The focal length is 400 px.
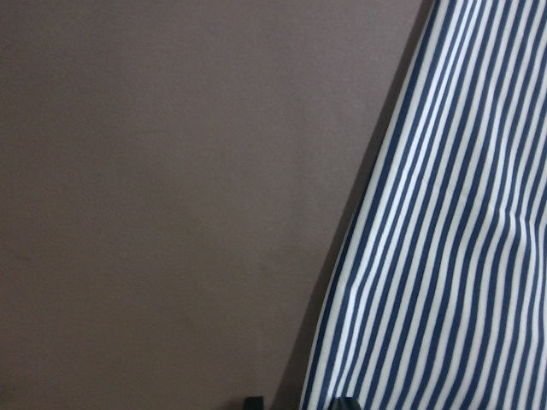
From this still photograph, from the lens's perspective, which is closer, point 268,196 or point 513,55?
point 268,196

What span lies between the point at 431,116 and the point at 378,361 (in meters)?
0.11

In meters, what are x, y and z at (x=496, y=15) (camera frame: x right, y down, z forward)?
(0.100, -0.087, 0.179)

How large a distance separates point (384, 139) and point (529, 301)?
0.10m

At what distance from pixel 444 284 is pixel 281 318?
2.87 inches

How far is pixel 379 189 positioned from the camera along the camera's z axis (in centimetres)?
16.7

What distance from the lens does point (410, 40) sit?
0.17 metres

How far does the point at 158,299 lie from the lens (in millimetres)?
151

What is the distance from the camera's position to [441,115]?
0.17m

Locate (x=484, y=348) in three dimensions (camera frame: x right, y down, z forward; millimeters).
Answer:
(93, 62, 175)

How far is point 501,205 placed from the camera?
17.8cm

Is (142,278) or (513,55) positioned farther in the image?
(513,55)

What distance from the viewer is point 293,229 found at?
0.16 metres

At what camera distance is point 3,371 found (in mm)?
141

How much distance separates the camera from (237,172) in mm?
157

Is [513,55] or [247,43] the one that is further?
[513,55]

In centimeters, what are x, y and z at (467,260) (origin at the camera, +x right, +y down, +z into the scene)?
(8.6, 2.4, 17.7)

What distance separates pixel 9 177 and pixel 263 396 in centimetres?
12.6

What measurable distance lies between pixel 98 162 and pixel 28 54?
0.150ft

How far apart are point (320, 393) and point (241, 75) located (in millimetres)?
130

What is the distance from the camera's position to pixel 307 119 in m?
0.16
